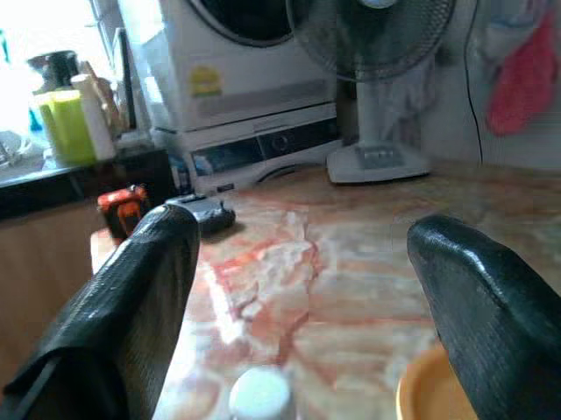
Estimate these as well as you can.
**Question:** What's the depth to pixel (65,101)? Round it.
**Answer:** 104 centimetres

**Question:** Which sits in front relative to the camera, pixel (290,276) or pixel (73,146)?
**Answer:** pixel (290,276)

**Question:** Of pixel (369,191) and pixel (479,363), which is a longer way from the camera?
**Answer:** pixel (369,191)

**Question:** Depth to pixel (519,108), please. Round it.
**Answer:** 85 centimetres

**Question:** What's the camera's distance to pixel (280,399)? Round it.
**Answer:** 16 centimetres

